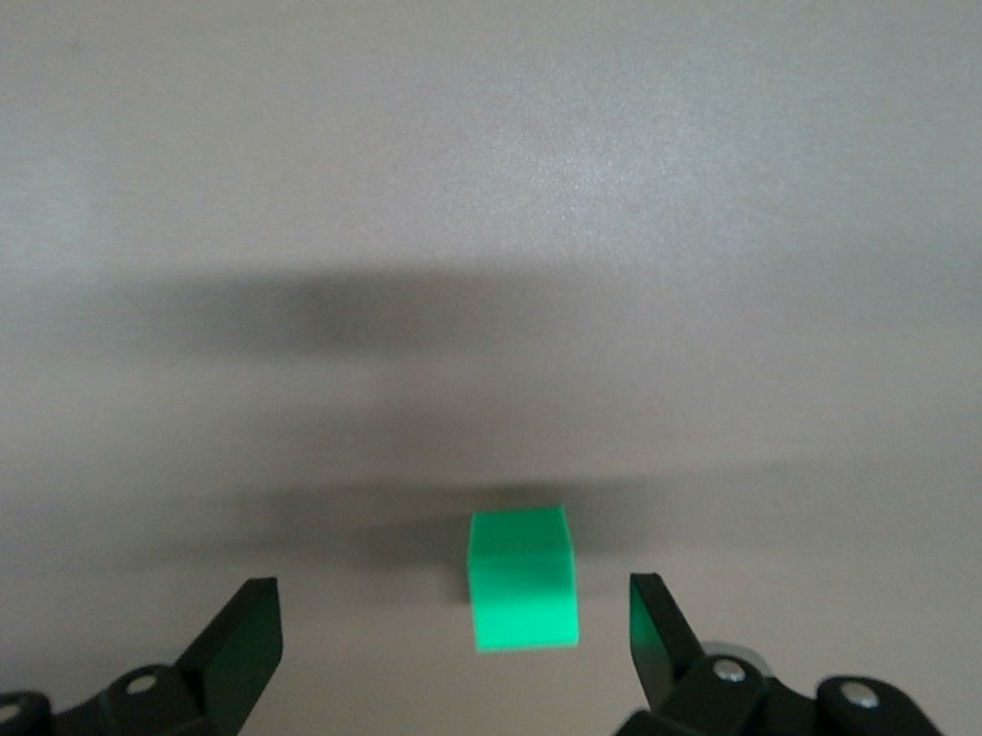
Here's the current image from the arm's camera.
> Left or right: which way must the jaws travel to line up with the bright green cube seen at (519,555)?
right
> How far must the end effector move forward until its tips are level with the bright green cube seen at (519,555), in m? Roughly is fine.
approx. 0.03 m
